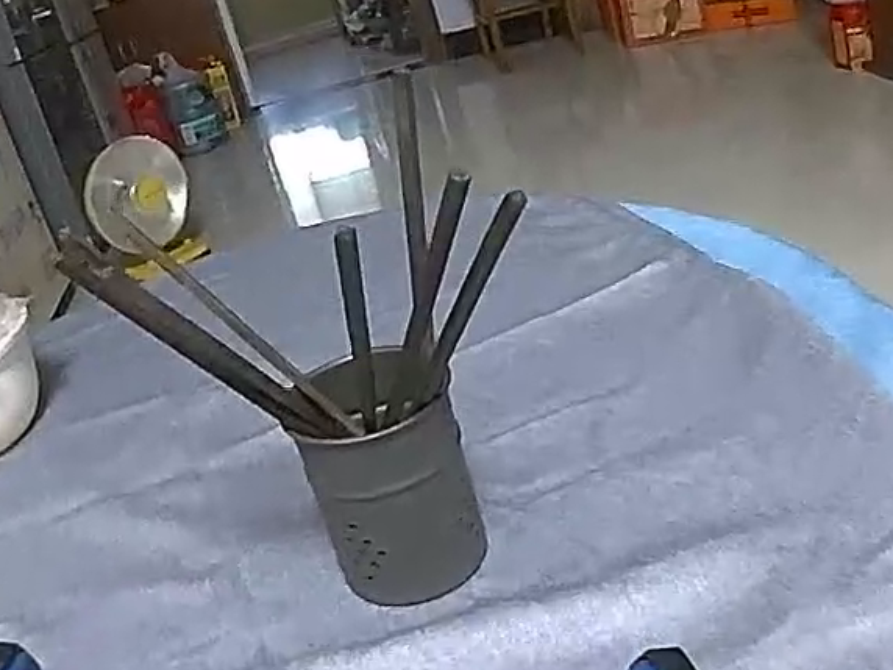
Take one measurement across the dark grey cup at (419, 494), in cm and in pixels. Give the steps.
Actual size ≈ 6.9 cm
Edges: (328, 529), (470, 476)
Size in the image = sqrt((470 - 328)^2 + (529 - 476)^2) = 152 px
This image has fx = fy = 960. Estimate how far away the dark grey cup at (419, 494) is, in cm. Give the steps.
Depth = focal length * actual size / size in the image = 960 * 6.9 / 152 = 43.6 cm
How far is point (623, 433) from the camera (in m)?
0.512
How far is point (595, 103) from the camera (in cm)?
318.3
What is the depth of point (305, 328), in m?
0.759
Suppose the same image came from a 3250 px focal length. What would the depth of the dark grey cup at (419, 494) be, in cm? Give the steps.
Depth = focal length * actual size / size in the image = 3250 * 6.9 / 152 = 147.5 cm
